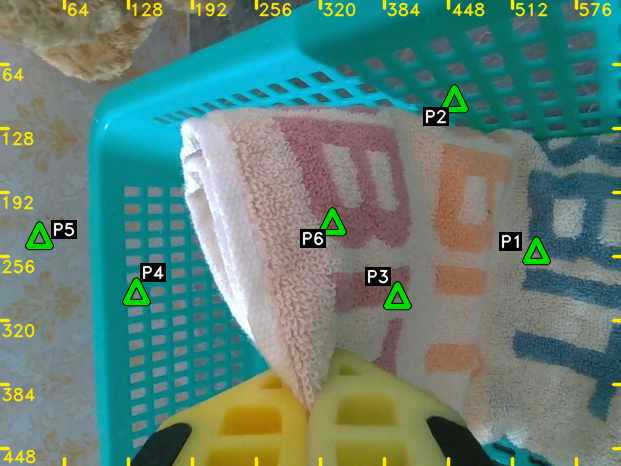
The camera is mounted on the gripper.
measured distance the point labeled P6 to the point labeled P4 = 7.5 inches
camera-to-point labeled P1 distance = 5.9 inches
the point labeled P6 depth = 3.4 inches
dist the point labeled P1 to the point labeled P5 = 13.9 inches
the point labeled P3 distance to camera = 4.2 inches
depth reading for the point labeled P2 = 5.3 inches
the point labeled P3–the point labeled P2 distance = 3.0 inches
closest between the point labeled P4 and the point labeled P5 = The point labeled P4
